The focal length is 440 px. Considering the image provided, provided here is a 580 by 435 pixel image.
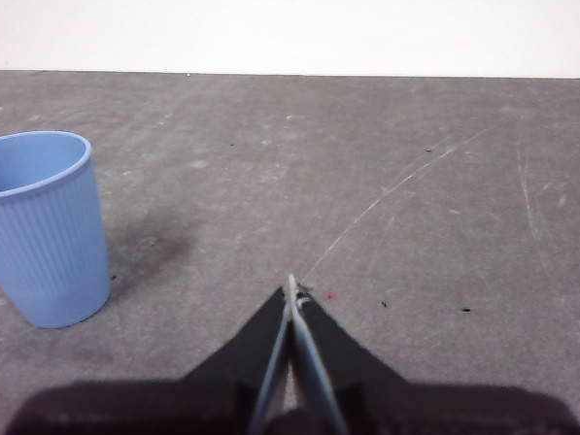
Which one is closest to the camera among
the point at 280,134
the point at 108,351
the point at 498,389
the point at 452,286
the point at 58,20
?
the point at 498,389

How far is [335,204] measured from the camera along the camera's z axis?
395 millimetres

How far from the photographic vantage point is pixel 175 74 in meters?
0.738

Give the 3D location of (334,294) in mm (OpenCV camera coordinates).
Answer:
(31, 53, 301)

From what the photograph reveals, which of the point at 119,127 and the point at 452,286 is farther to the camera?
the point at 119,127

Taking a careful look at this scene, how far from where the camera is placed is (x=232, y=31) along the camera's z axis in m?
0.686

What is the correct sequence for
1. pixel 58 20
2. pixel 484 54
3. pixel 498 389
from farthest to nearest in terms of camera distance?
pixel 58 20 → pixel 484 54 → pixel 498 389

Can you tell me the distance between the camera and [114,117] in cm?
58.1

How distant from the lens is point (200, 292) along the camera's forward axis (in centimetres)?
30.6

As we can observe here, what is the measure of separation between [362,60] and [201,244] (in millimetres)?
469

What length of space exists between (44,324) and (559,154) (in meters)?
0.495

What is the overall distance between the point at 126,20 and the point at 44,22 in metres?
0.142

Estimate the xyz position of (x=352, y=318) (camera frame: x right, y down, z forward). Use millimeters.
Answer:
(40, 65, 282)

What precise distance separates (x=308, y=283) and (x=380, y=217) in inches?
4.05

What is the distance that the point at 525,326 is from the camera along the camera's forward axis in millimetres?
274

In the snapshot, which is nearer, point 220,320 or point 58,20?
point 220,320

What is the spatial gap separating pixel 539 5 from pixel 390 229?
47.8 cm

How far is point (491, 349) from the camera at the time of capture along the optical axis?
0.854 feet

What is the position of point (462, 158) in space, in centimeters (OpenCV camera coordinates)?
(18.1, -6.2, 46.0)

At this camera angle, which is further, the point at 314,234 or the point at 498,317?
the point at 314,234

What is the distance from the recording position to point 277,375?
10.2 centimetres

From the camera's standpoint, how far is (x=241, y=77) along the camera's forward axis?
716 millimetres

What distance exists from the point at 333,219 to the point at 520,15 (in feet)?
1.574
